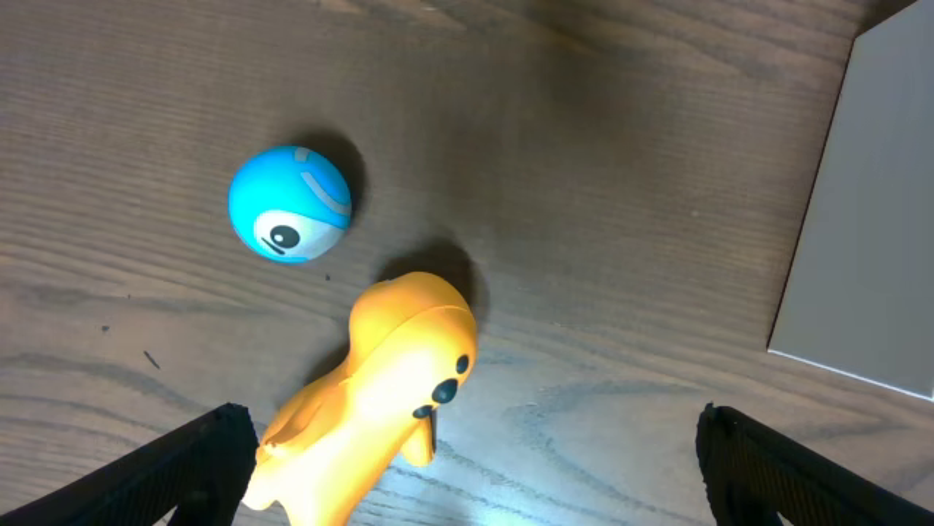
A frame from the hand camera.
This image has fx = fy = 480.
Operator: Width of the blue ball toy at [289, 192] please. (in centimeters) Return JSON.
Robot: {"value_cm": 5.5}
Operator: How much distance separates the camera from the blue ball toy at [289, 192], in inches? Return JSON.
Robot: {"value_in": 8.6}
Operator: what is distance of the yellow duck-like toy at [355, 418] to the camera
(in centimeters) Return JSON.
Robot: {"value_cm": 20.9}
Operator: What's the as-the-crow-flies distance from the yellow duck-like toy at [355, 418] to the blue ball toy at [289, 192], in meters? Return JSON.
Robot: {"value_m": 0.107}
